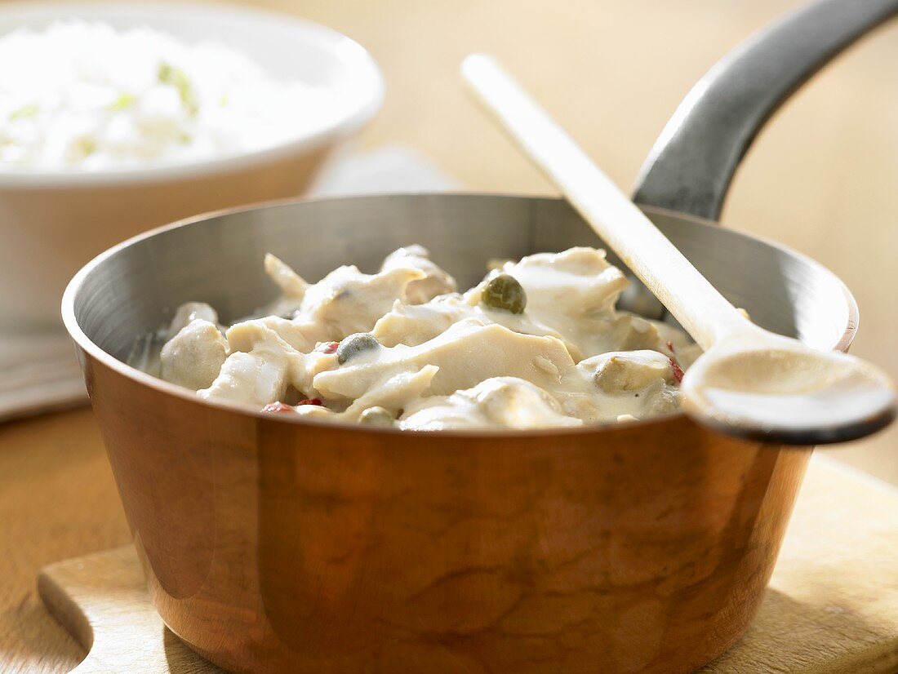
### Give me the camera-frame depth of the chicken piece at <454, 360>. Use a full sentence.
The camera sees the chicken piece at <454, 360> at a depth of 38.6 cm.

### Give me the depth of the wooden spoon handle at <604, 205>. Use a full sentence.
The camera sees the wooden spoon handle at <604, 205> at a depth of 44.2 cm.

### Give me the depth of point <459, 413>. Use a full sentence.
The camera sees point <459, 413> at a depth of 36.1 cm.

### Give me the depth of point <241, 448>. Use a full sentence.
The camera sees point <241, 448> at a depth of 33.4 cm.

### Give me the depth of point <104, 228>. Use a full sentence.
The camera sees point <104, 228> at a depth of 54.2 cm.

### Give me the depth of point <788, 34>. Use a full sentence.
The camera sees point <788, 34> at a depth of 51.5 cm.

